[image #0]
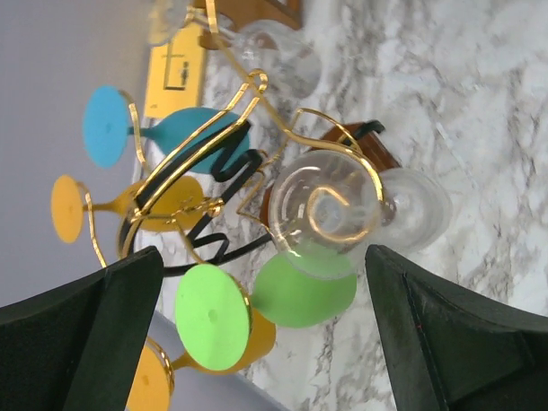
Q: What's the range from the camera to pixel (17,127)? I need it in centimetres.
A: Roughly 58cm from the viewpoint.
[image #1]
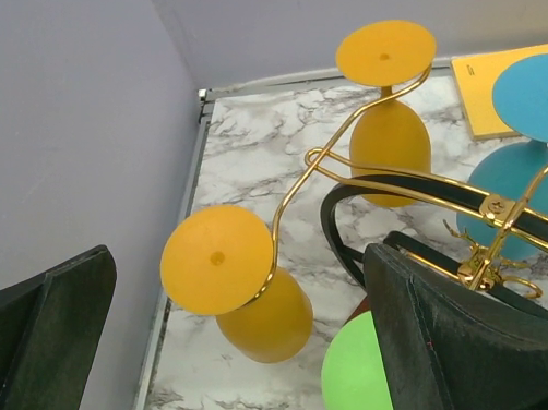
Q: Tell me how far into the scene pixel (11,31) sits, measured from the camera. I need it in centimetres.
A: Close to 37cm.
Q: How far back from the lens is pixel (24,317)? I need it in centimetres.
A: I'd estimate 9cm.
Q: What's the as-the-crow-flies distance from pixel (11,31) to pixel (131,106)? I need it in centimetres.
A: Just about 19cm.
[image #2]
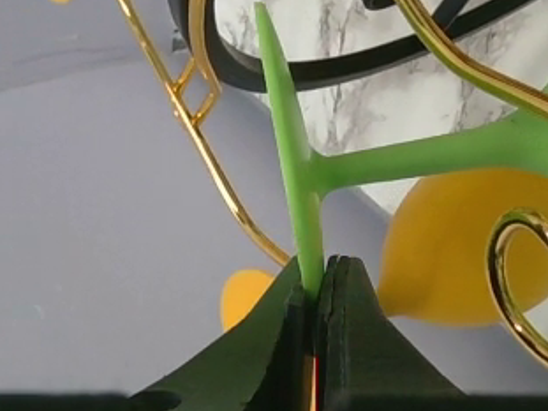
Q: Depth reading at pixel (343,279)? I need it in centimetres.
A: I'd say 13cm.
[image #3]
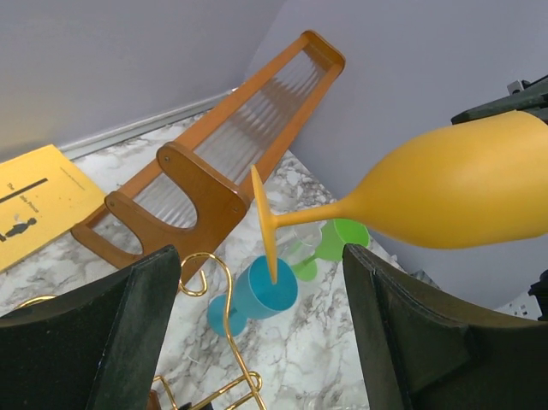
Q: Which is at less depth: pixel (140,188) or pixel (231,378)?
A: Pixel (140,188) is nearer.
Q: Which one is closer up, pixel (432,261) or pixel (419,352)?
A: Going with pixel (419,352).
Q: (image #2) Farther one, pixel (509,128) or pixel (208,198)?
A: Looks like pixel (208,198).
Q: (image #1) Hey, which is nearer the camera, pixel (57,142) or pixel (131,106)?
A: That would be pixel (57,142).
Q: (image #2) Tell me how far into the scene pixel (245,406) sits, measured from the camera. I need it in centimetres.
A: Somewhere near 7cm.
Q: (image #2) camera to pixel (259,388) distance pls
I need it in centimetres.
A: Somewhere near 8cm.
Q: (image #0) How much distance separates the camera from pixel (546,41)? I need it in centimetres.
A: About 35cm from the camera.
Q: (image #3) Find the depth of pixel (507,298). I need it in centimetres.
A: 85cm.
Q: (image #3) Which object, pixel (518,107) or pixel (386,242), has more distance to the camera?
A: The more distant is pixel (386,242).
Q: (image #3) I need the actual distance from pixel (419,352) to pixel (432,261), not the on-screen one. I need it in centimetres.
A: Best guess: 94cm.
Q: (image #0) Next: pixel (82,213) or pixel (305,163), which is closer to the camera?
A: It looks like pixel (305,163) is nearer.
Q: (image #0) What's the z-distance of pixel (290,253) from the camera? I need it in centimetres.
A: Estimated at 20cm.
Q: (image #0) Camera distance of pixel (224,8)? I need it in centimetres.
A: 46cm or so.
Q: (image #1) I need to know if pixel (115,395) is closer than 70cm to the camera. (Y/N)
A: Y.
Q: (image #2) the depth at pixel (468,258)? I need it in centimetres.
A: I'd estimate 27cm.
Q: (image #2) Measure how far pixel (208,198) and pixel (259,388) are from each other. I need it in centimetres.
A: About 53cm, straight-line.
